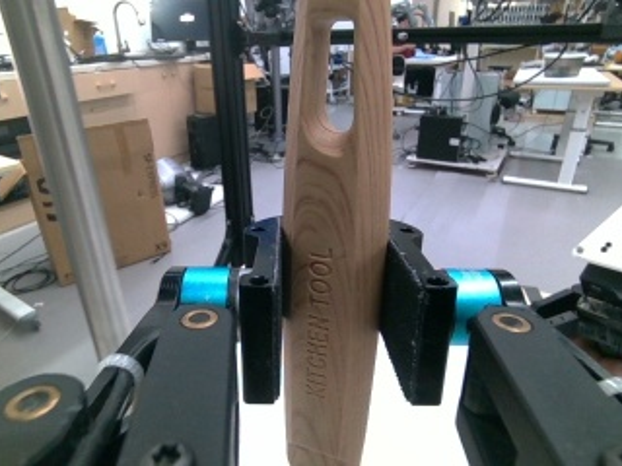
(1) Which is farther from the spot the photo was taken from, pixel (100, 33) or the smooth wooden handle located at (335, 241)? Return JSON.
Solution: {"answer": "pixel (100, 33)"}
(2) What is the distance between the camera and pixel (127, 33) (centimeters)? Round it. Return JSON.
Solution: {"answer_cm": 315}
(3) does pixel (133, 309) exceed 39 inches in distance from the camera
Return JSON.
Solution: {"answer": true}
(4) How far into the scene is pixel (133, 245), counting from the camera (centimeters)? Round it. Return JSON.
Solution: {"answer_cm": 194}
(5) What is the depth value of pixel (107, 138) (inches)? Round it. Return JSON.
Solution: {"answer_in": 67}
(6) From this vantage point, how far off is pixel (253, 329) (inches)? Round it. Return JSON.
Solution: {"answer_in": 3}
